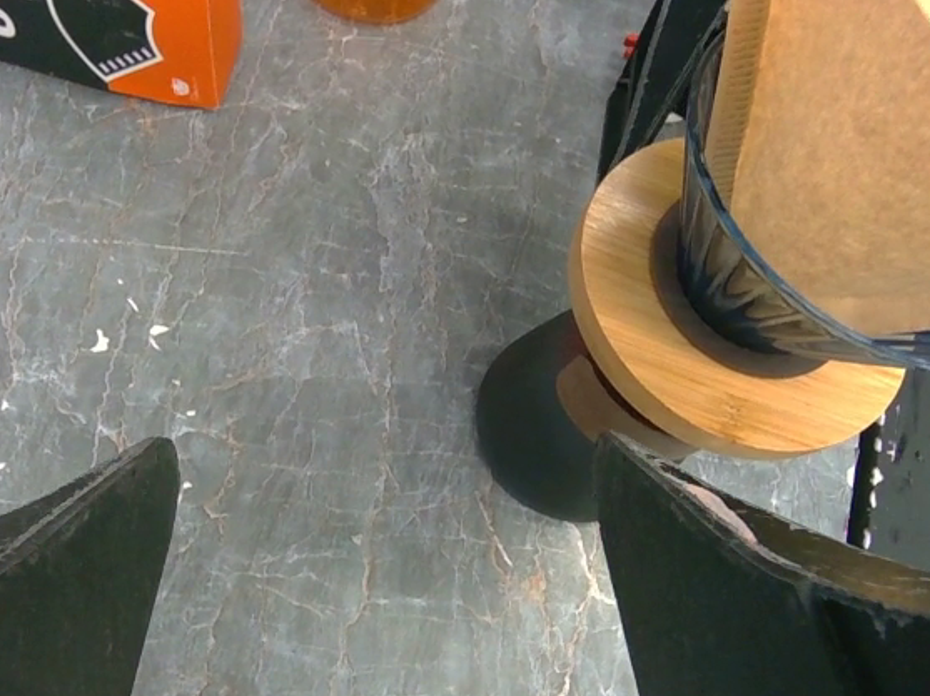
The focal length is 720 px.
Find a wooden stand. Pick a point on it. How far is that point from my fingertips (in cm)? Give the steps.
Where the fingertips would meet: at (382, 453), depth ≈ 14.9 cm
Wooden stand: at (742, 403), depth ≈ 18.9 cm
Forward = object depth - fingertip depth = 18.9 - 14.9 = 4.0 cm
Right of the fingertips ≈ 9.4 cm
Down from the fingertips ≈ -0.8 cm
Straight-line distance = √(forward² + right² + down²) = √(4.0² + 9.4² + (-0.8)²) = 10.2 cm
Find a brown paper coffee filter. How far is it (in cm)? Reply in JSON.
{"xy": [909, 201], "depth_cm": 12.1}
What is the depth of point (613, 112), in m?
0.30
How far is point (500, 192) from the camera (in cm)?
37.9
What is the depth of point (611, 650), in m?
0.30
